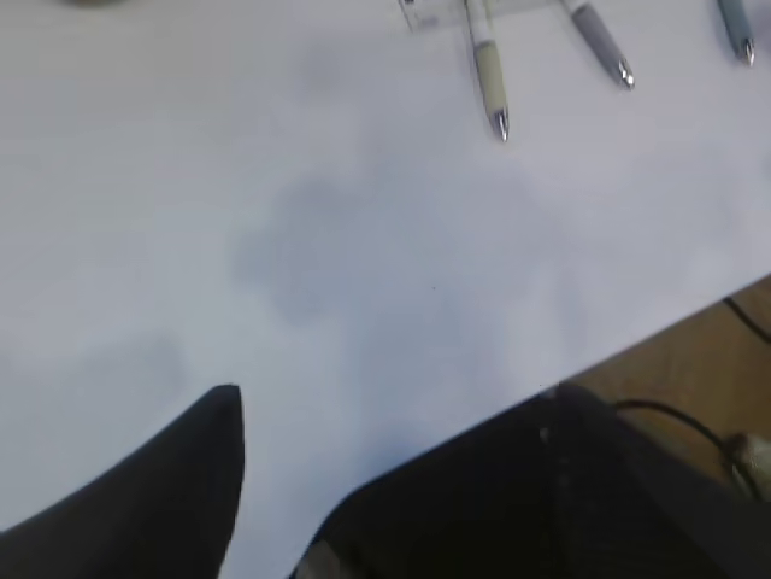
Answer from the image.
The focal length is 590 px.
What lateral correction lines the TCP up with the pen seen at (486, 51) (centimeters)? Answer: right 5.0
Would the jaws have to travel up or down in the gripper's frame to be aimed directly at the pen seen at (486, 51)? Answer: up
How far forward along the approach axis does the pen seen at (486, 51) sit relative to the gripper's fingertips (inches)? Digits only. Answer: 9.5
